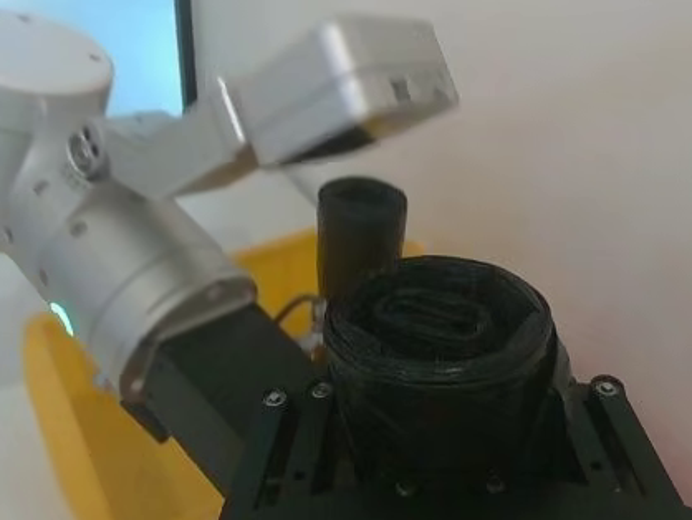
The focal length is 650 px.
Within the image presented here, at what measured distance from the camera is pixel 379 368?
11.8cm

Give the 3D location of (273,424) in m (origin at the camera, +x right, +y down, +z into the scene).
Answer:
(-0.015, 0.035, 0.143)

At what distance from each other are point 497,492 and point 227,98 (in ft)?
0.36

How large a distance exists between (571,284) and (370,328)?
0.28m

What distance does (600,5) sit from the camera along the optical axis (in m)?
0.31

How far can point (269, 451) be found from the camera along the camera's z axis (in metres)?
0.14

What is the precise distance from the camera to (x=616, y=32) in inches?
11.94

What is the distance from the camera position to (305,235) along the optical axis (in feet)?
1.53

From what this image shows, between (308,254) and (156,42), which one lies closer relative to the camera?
(308,254)

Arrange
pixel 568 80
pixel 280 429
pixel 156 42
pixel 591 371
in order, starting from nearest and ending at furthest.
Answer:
pixel 280 429, pixel 568 80, pixel 591 371, pixel 156 42

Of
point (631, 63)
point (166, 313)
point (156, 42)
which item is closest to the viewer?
point (166, 313)

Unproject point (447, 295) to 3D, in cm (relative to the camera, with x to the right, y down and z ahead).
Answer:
(2.2, 0.8, 13.8)

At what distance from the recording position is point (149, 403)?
0.22 metres

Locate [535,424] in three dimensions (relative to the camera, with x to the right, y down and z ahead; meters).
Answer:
(0.035, 0.031, 0.121)

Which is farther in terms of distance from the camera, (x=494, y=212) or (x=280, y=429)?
(x=494, y=212)

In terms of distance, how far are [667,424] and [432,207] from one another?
22.1cm

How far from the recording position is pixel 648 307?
1.092 feet

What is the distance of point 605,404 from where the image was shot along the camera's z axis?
0.441 feet

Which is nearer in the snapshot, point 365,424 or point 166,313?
point 365,424

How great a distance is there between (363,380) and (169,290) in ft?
0.36

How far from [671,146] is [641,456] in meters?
0.22

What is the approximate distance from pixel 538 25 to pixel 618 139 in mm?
80

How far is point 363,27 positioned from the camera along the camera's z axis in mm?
140
